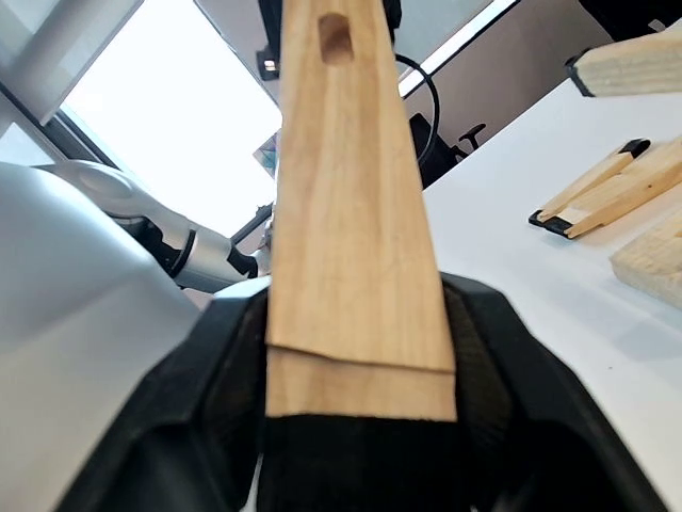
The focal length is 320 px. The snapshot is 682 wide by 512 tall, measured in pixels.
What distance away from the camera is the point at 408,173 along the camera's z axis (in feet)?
0.285

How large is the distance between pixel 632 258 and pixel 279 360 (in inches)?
9.61

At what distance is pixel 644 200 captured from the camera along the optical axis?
27.1 centimetres

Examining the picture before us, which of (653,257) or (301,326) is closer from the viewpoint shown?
(301,326)

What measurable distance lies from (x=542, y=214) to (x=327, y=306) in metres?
0.351

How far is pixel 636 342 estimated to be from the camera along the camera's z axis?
192 millimetres

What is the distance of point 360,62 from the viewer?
99 millimetres

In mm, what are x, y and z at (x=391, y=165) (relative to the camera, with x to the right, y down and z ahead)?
(12, -29, 87)

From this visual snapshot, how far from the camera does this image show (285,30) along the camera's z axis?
109mm

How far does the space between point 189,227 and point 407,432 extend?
0.314m

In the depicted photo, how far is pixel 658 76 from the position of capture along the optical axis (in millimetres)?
137

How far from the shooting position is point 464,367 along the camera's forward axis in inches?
2.50

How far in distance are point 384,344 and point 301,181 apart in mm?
48

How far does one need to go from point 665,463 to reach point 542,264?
19.0 centimetres

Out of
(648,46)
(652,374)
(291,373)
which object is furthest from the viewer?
(652,374)

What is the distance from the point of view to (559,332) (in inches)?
9.13

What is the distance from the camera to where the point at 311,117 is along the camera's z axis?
0.095 m

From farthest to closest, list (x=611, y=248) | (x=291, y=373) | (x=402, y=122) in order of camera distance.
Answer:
1. (x=611, y=248)
2. (x=402, y=122)
3. (x=291, y=373)

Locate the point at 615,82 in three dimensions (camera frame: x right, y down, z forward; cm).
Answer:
(13.4, -9.4, 15.9)

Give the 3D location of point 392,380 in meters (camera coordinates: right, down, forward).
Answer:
(0.010, 0.022, 0.066)

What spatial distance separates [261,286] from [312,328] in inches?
0.70

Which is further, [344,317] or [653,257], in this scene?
[653,257]

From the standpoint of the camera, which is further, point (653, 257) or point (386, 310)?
point (653, 257)
